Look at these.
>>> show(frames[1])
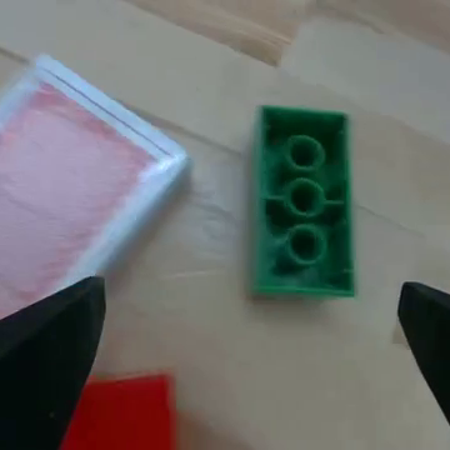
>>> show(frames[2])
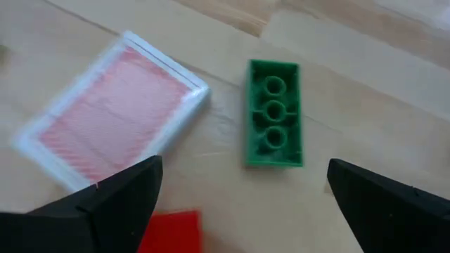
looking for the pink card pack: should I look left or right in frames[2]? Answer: Left.
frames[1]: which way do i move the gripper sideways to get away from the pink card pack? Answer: Right.
